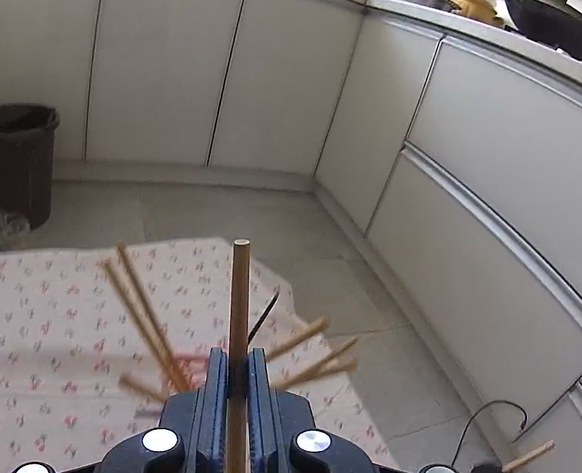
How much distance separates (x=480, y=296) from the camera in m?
0.83

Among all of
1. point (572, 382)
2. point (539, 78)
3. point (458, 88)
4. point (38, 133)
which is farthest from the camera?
point (458, 88)

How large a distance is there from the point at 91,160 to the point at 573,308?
4.322 ft

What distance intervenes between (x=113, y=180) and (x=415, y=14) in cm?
104.6

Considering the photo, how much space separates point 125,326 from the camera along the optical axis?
1.537 feet

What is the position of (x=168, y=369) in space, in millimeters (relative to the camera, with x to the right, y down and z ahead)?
(-102, 112, 324)

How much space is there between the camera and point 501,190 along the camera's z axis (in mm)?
789

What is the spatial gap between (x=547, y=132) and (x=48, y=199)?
1207mm

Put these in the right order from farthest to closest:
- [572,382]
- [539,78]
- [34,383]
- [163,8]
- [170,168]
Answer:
[170,168] → [163,8] → [539,78] → [572,382] → [34,383]

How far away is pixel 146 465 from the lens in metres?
0.06

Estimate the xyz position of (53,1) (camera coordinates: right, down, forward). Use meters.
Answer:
(-0.609, -0.651, 0.832)

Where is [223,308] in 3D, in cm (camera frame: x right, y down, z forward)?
(-9.2, 9.9, 54.9)

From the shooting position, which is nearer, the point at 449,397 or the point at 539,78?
the point at 539,78

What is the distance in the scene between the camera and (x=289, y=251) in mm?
1210

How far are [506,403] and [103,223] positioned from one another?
111.5 centimetres

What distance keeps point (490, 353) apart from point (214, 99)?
1030mm

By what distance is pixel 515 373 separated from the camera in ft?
2.38

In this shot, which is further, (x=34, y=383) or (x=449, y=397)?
(x=449, y=397)

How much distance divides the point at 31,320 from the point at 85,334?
0.08 metres

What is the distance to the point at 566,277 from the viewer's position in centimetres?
63.8

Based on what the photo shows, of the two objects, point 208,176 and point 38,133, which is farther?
point 208,176

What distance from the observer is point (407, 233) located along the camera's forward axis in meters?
1.07

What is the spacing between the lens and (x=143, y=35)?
1.00 metres
